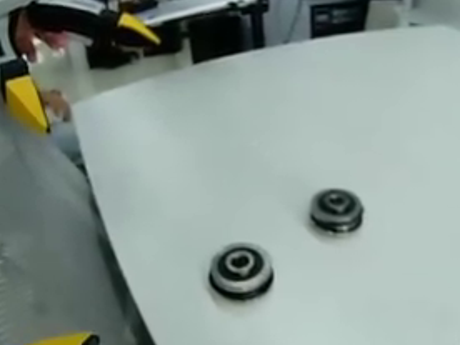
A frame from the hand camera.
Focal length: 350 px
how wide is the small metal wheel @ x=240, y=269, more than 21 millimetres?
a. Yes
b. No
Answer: a.
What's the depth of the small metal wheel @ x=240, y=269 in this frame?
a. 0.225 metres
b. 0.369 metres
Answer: a.
